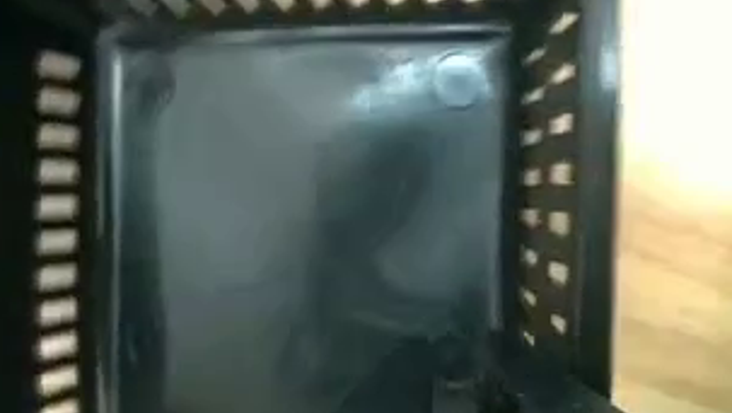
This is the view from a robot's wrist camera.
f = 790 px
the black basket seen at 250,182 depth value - 166 millimeters.
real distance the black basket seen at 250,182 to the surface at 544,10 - 69 millimeters.
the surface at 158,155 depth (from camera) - 170 millimeters.
